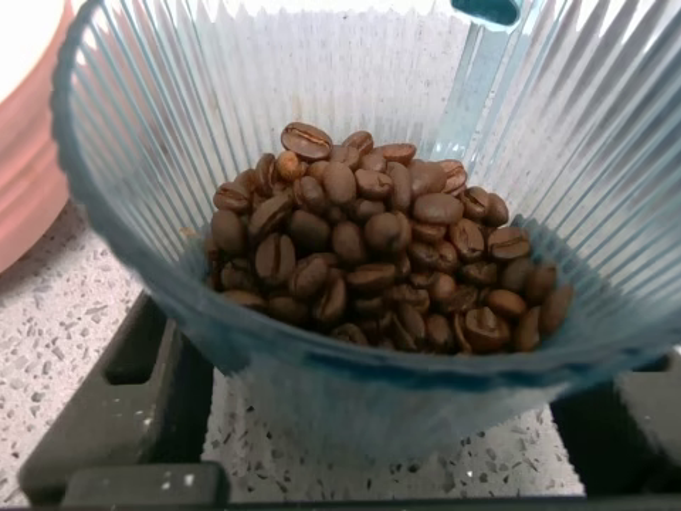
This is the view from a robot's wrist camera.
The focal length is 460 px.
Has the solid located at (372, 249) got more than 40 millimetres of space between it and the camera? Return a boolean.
true
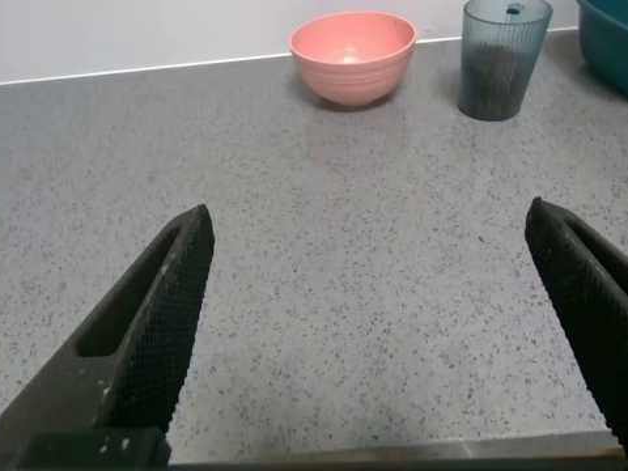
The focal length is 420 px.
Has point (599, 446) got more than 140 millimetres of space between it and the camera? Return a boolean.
true
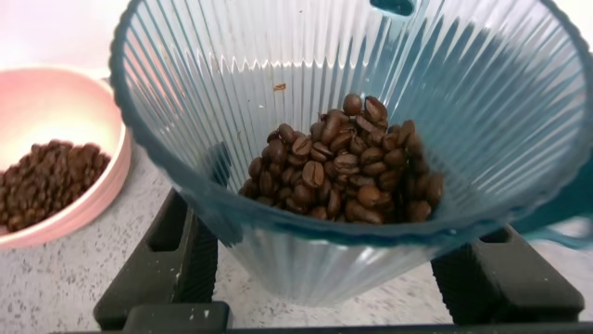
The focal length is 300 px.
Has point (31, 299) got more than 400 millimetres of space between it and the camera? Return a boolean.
false
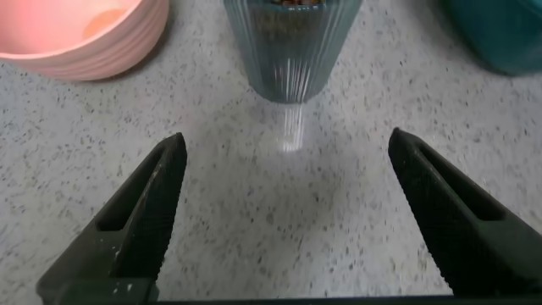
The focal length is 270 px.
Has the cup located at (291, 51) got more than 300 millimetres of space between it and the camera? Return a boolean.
false
